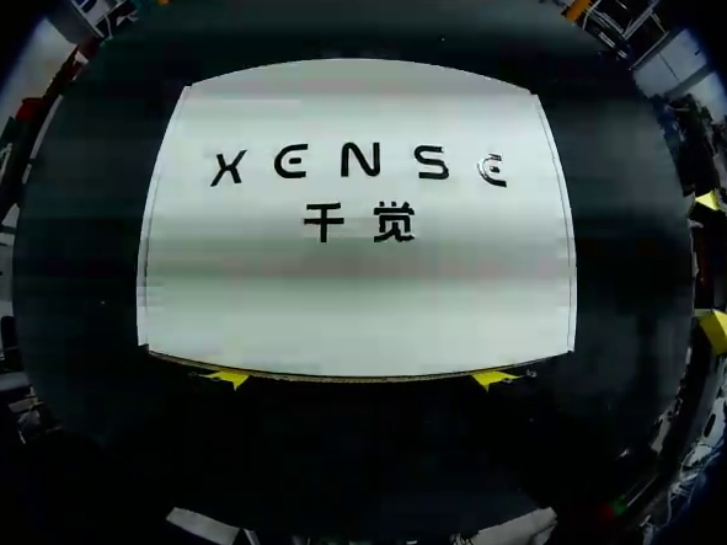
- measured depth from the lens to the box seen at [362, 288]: 0.08 metres.
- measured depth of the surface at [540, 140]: 0.08 metres.
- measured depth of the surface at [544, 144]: 0.08 metres.
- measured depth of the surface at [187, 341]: 0.08 metres.
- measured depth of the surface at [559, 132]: 0.14 metres.
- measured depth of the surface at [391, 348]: 0.08 metres.
